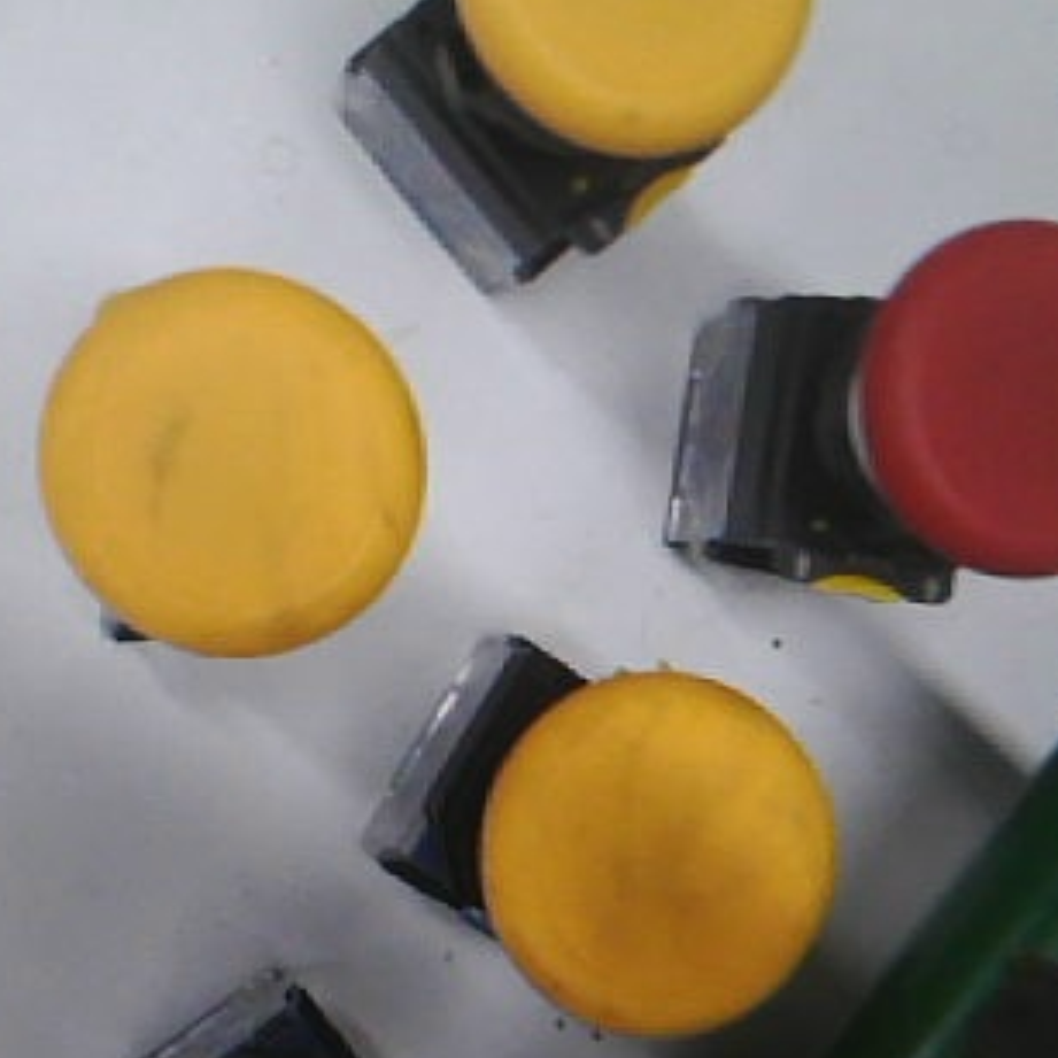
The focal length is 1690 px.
Not the length, the width: how wide is the yellow button @ (229, 422), in m? Format: JSON
=> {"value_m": 0.037}
How far back from the lens is the yellow button @ (229, 422), in m? Format: JSON
=> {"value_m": 0.164}
distance from camera to the red round-capped button @ (1025, 363), in m? Format: JSON
=> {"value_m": 0.181}
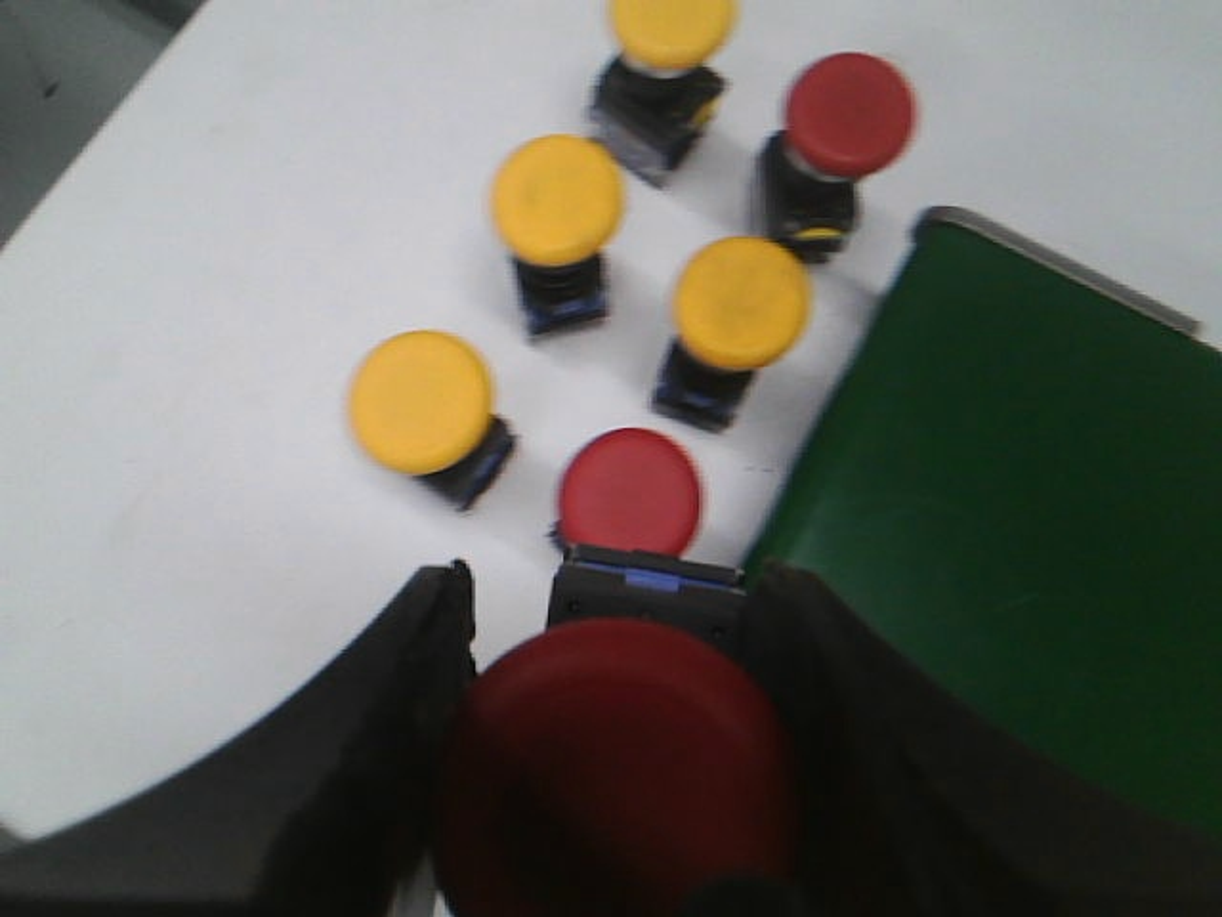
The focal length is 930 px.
Not the length, the width: how wide is the red round-capped button @ (850, 113), in m? Format: JSON
=> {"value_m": 0.036}
How far back from the lens is the red round-capped button @ (850, 113), in m? Format: JSON
=> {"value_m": 0.265}
distance from camera to the yellow button @ (558, 190), in m? Format: JSON
=> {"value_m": 0.257}
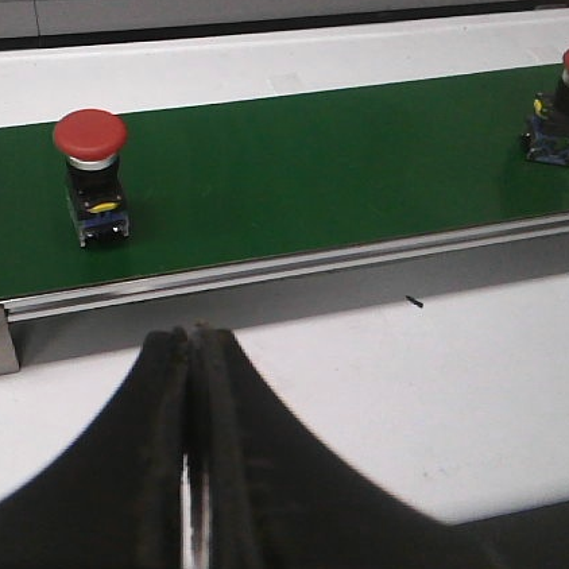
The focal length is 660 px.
Not the length, the width: how wide is the red-capped button @ (89, 134), in m? Format: JSON
=> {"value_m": 0.038}
How far back from the lens is the red-capped button @ (89, 134), in m? Format: JSON
=> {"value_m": 0.344}
